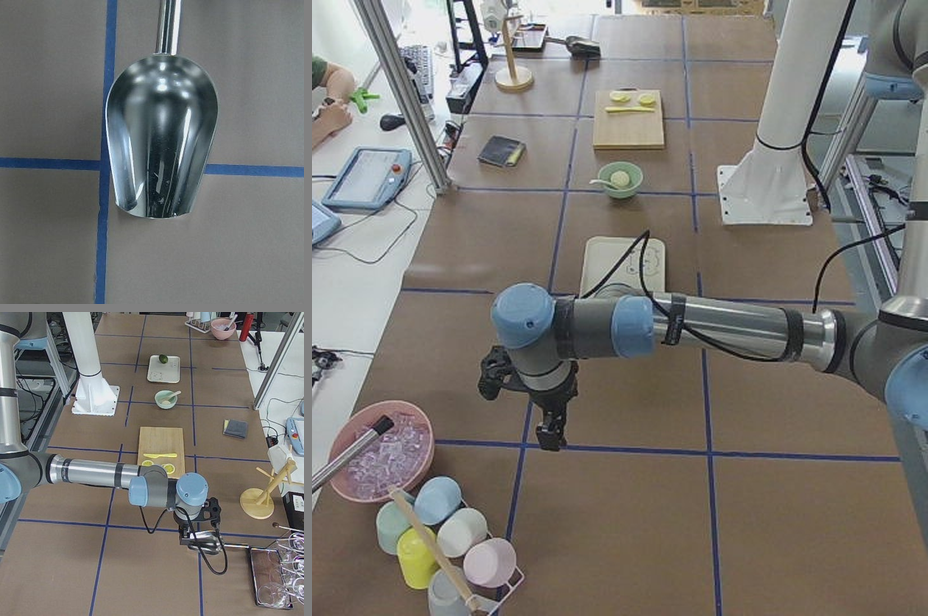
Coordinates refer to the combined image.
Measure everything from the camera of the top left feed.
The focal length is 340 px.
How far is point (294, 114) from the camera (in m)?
0.329
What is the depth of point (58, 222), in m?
0.339
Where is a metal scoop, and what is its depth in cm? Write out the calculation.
Location: (162, 140)
Endpoints: (105, 109), (217, 109)
Apparent size = 217 - 105 = 112 px
Real size ≈ 9.7 cm
Distance from the camera = focal length · real size / apparent size = 340 · 9.7 / 112 = 29.4 cm
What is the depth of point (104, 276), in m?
0.336
